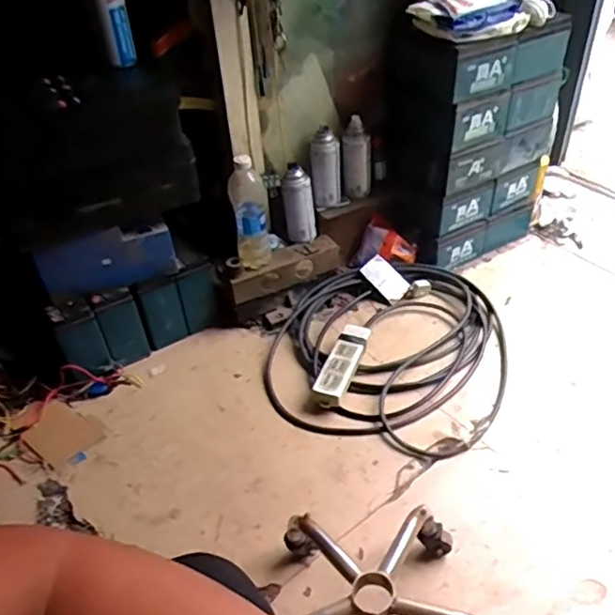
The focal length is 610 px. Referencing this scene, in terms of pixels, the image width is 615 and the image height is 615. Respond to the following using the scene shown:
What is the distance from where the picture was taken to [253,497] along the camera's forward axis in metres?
0.998

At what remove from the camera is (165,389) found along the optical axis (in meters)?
1.176

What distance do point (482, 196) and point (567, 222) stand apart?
336 millimetres

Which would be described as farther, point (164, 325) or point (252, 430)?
point (164, 325)

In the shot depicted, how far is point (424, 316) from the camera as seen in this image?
50.75 inches

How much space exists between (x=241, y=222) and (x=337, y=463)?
19.73 inches

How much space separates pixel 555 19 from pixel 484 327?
2.045 ft

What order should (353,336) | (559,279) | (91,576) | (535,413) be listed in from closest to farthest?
(91,576) → (535,413) → (353,336) → (559,279)

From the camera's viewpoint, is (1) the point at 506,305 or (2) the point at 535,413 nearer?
(2) the point at 535,413

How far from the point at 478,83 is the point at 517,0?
0.173m

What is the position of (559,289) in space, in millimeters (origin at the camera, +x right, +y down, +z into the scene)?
(572, -39, 1377)

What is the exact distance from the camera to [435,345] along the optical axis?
121.6 centimetres

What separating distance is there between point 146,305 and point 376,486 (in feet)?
1.810

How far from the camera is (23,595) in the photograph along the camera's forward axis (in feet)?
0.862

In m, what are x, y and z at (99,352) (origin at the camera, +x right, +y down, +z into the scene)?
(-0.392, 0.087, 1.172)

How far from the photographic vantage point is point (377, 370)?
1176 mm

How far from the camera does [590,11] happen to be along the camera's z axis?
1565 millimetres

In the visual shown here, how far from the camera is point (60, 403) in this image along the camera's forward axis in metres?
1.140

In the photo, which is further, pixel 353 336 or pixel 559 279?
pixel 559 279

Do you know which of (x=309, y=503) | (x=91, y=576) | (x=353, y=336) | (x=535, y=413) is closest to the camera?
(x=91, y=576)

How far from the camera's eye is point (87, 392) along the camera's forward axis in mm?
1154

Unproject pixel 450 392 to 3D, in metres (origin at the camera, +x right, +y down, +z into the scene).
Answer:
(0.265, 0.159, 1.122)

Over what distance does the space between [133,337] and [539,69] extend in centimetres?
98.0
